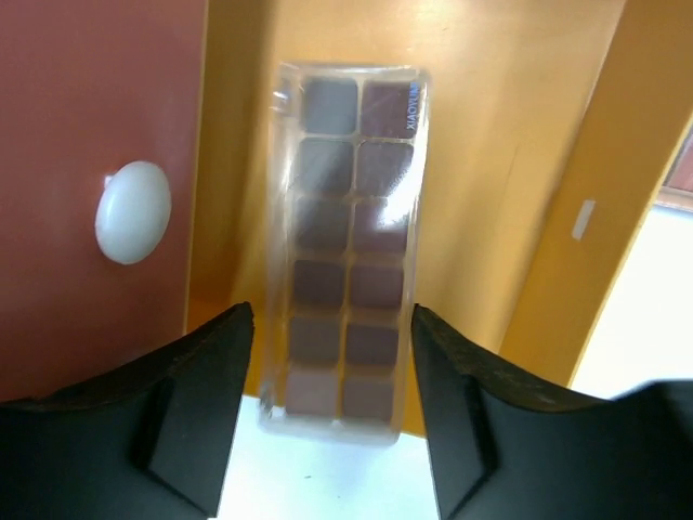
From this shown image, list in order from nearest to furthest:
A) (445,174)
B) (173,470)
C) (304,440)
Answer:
(173,470) → (445,174) → (304,440)

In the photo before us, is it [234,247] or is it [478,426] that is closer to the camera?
[478,426]

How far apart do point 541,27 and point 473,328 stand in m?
0.13

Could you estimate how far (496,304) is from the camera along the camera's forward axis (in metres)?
0.20

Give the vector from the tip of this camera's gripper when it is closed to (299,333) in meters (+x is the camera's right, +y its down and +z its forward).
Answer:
(-0.013, 0.009, 0.013)

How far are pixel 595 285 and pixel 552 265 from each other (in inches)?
1.38

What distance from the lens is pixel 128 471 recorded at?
0.227 feet

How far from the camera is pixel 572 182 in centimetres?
16.8

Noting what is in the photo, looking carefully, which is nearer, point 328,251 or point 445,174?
point 328,251

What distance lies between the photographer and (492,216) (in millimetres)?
189

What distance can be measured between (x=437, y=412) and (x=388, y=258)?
2.57 inches

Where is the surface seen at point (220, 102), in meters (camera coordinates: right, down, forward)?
(-0.058, -0.070, 0.187)

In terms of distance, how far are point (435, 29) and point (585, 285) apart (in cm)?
11.1

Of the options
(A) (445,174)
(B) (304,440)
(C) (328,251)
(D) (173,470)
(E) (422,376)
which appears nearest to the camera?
(D) (173,470)

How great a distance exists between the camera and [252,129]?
190 millimetres

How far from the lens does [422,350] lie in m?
0.13

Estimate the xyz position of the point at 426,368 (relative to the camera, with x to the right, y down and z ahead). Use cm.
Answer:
(2.2, 3.2, 12.5)

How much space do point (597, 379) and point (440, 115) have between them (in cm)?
15.2

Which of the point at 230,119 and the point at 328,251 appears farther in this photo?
the point at 230,119

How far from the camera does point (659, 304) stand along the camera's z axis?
0.632 feet

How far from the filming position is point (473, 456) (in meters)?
0.08

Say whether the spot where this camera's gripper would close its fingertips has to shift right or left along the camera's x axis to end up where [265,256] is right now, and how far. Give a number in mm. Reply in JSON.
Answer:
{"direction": "left", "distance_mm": 35}

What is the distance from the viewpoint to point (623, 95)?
0.14 m

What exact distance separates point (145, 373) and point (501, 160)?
0.15 m

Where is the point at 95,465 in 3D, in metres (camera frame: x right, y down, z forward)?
(-0.037, 0.030, 0.061)

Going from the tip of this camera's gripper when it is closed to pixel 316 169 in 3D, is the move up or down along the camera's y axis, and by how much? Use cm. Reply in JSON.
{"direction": "up", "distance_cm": 5.3}

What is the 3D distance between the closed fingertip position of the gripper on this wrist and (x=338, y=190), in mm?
46
